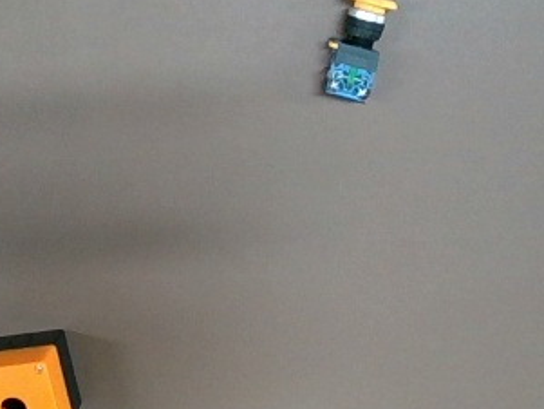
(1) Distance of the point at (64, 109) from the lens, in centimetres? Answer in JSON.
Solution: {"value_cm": 56}
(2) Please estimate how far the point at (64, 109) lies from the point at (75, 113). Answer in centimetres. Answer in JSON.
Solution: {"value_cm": 1}
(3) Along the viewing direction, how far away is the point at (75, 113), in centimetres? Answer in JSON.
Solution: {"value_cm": 56}
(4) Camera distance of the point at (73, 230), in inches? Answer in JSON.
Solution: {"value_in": 23}
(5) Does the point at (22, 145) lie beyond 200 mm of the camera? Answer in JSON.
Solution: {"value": true}
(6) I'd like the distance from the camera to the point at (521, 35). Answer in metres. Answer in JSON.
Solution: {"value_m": 0.56}
